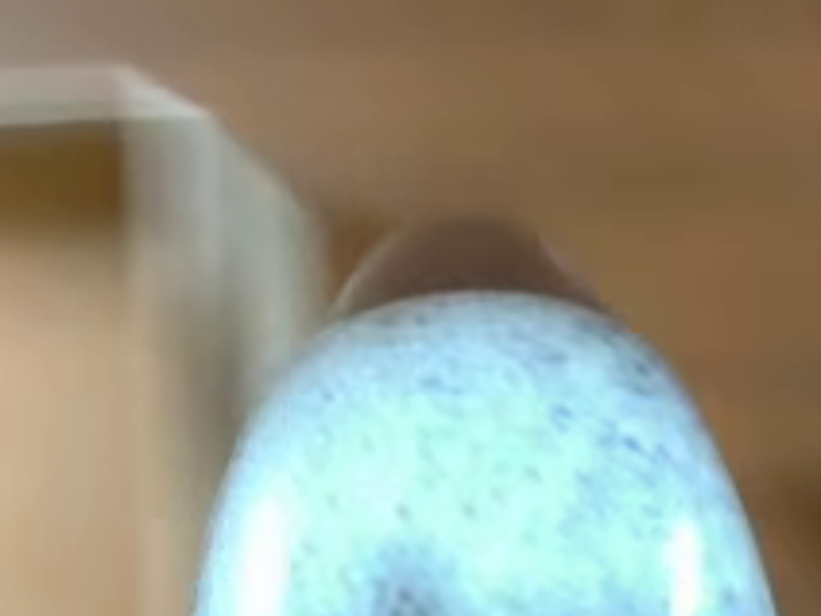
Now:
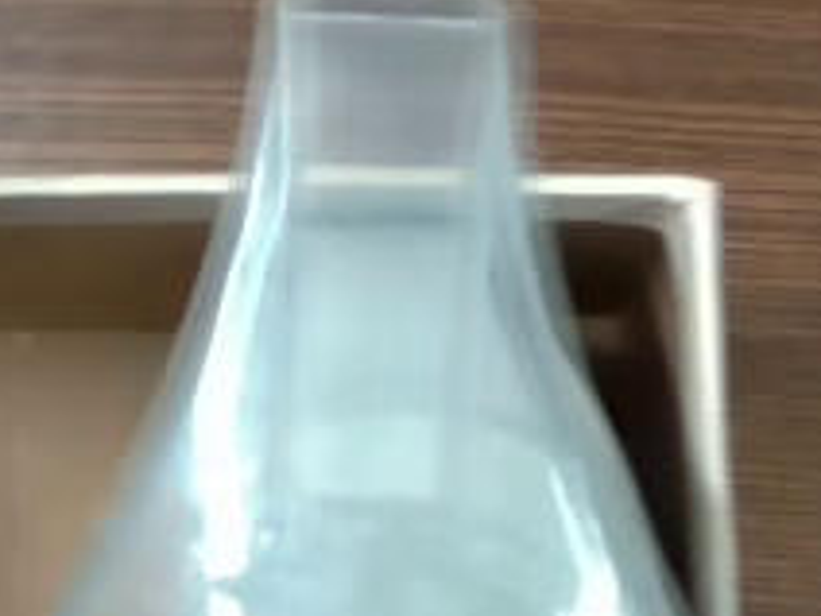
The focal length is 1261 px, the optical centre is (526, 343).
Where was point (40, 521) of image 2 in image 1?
out of view
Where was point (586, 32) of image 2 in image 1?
out of view
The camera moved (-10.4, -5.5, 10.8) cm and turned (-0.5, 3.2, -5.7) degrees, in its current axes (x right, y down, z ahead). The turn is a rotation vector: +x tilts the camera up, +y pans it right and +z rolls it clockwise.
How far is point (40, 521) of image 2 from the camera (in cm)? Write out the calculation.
Same point in image 1: out of view, so can't triangulate
Depth ≈ 22.6 cm
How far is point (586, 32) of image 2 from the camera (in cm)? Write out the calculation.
Same point in image 1: out of view, so can't triangulate
Depth ≈ 23.7 cm
